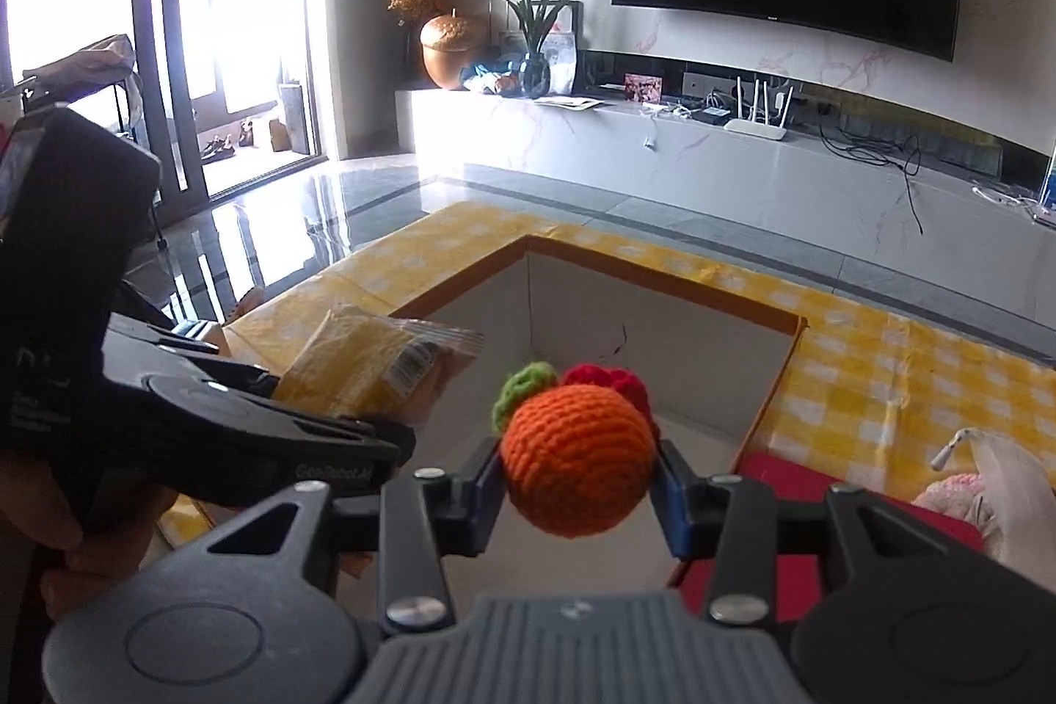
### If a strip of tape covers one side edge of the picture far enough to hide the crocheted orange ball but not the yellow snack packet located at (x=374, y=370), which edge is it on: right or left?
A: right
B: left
A: right

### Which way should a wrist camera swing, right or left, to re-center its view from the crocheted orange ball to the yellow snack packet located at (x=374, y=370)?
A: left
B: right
A: left

